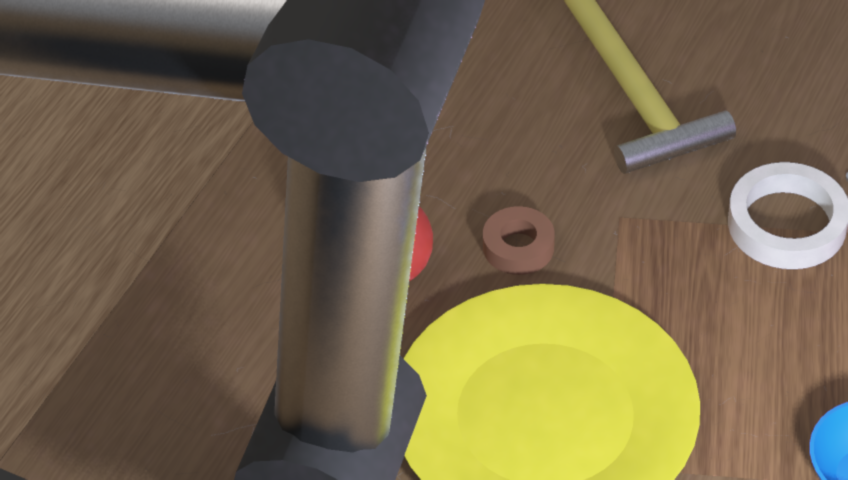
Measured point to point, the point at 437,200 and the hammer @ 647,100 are 0.7 feet apart.
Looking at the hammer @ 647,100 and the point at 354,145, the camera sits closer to the point at 354,145.
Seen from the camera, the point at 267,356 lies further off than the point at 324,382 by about 1.3 feet.
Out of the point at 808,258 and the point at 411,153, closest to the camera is the point at 411,153.
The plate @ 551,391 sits 5.8 feet from the camera.
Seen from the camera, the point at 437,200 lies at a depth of 6.2 feet.
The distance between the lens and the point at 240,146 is 6.4 feet.
